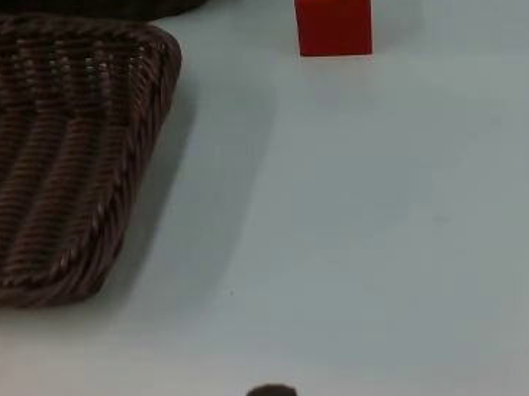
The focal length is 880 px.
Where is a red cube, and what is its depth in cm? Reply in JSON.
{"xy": [334, 2], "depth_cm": 55.6}
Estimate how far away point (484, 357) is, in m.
0.44
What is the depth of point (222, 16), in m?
0.62
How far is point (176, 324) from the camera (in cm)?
46.4
